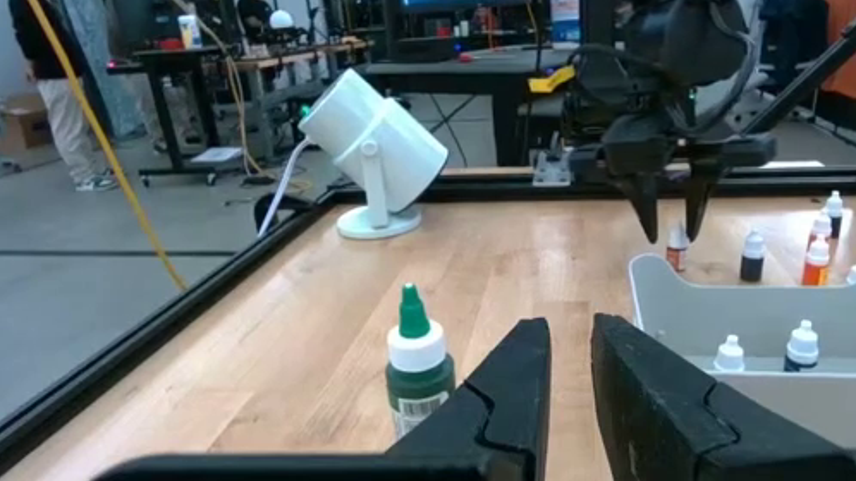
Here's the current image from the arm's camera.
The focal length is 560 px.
Q: If someone said the white-capped bottle at [733, 354] is to the right of the green cap at [411, 311] in this photo, would they be wrong?
A: No
Q: If the arm must grab whichever item is horizontally nearer the right edge of the image, which does it take, the white-capped bottle at [733, 354] or the green cap at [411, 311]?
A: The white-capped bottle
